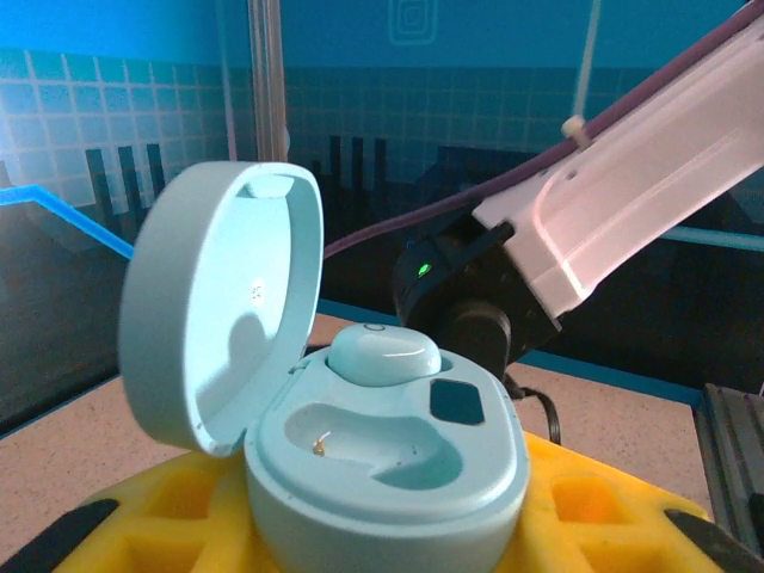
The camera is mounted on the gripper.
Moving from the lid to the pale blue earbud seen at (x=373, y=355), does the horizontal pixel coordinate increase? Answer: yes
Which side of the pale blue earbud seen at (x=373, y=355) is the midpoint between the pale blue earbud seen at (x=373, y=355) and the lid, right or left? Answer: left
